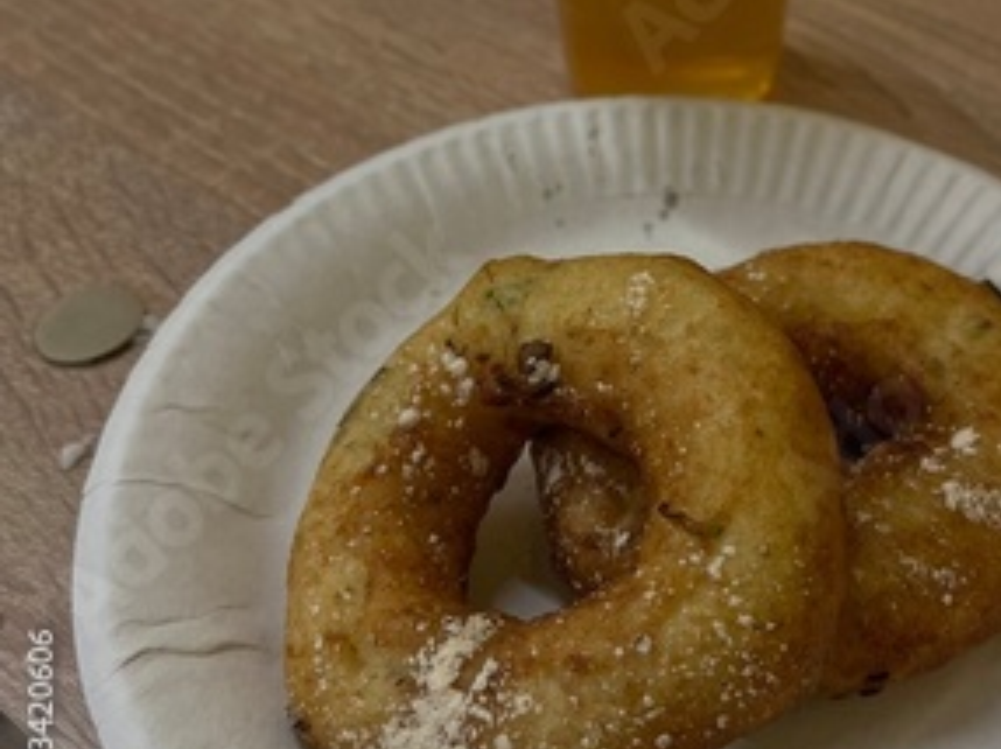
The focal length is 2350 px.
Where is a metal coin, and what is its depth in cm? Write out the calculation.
Pixel: (89, 323)
Edges: (36, 348), (141, 302)
Span in the image = √((141 − 36)² + (348 − 302)²) = 115 px
Actual span ≈ 2.0 cm
Distance from the camera = focal length × actual span ÷ span in the image = 2350 × 2.0 ÷ 115 = 40.9 cm
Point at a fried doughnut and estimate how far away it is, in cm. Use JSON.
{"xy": [617, 642], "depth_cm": 31.7}
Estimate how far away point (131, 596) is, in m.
0.34
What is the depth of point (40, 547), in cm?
36.4
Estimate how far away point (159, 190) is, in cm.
43.4
